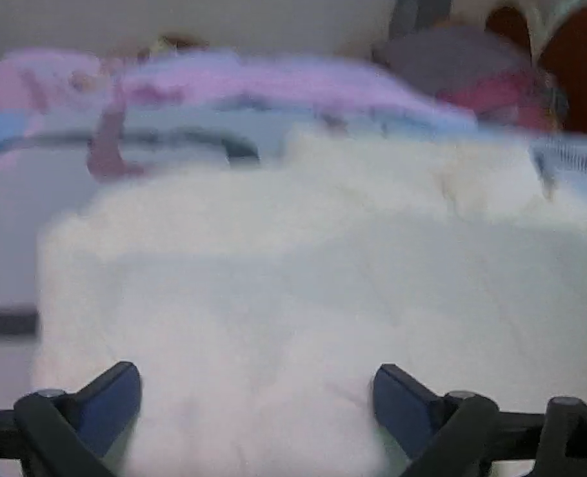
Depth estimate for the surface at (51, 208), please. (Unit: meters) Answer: Around 0.30 m.
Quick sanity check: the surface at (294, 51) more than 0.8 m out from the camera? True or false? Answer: True.
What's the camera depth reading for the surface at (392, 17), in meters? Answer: Around 1.83 m.
